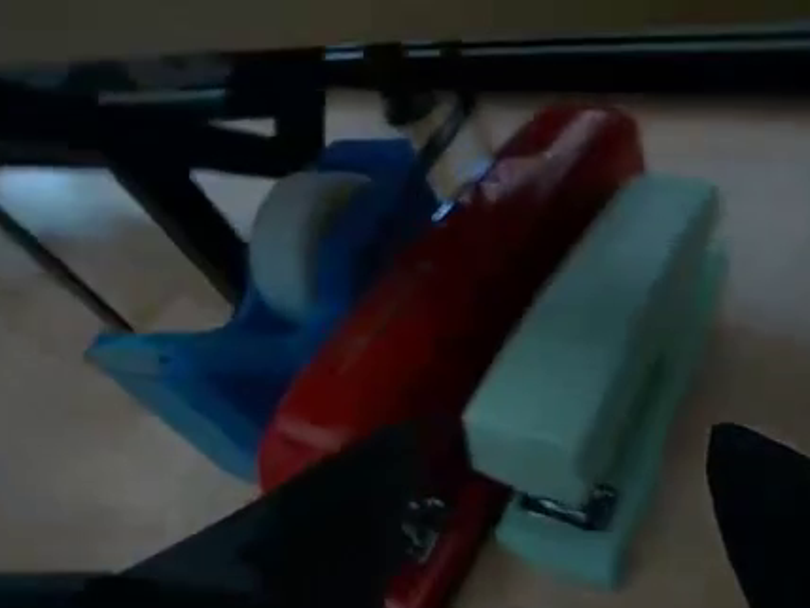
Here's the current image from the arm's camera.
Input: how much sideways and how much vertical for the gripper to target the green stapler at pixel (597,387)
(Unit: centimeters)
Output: right 1.1 centimeters, up 0.3 centimeters
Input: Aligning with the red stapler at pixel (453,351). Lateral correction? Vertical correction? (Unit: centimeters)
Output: left 2.0 centimeters, up 0.2 centimeters
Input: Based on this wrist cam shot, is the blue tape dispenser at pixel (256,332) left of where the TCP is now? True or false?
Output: true
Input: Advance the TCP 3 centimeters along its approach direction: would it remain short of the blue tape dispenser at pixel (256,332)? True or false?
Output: true
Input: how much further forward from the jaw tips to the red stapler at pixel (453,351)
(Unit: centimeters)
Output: 4.3 centimeters
